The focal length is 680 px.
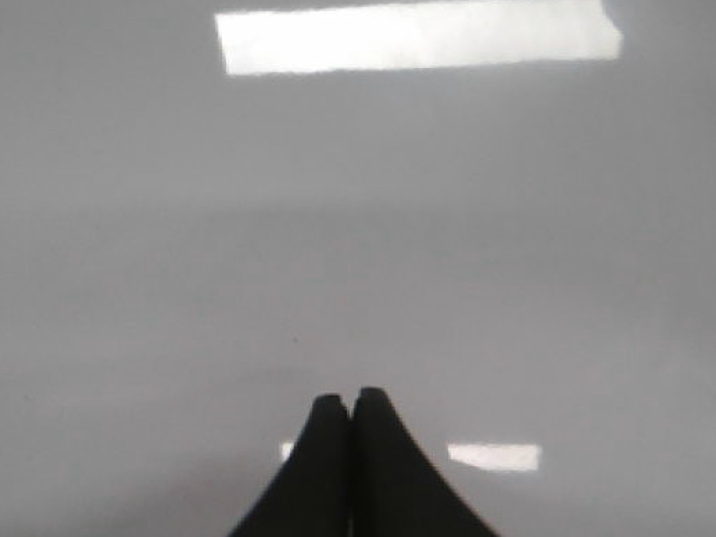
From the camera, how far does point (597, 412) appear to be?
167 mm

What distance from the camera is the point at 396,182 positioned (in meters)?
0.16

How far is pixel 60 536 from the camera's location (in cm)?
15.3

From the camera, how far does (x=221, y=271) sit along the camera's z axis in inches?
6.49

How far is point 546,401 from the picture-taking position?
0.17m

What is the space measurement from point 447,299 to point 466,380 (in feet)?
0.07

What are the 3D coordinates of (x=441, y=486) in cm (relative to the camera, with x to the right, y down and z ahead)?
(1.0, 2.6, 8.4)

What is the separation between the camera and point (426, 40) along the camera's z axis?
0.551 feet

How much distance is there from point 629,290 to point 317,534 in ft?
0.39

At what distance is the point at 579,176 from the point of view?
16.7cm

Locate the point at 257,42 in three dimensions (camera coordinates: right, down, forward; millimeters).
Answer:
(-24, -55, 165)

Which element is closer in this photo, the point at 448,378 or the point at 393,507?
the point at 393,507

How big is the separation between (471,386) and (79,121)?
4.45 inches

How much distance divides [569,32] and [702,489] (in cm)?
11.4

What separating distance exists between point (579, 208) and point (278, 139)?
2.94 inches

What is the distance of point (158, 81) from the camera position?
0.531ft

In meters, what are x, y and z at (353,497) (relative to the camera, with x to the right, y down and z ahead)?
(-0.001, 0.030, 0.091)

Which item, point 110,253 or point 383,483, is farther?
point 110,253

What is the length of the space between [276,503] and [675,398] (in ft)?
0.41

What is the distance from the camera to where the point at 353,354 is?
0.540ft

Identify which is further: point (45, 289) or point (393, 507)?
point (45, 289)
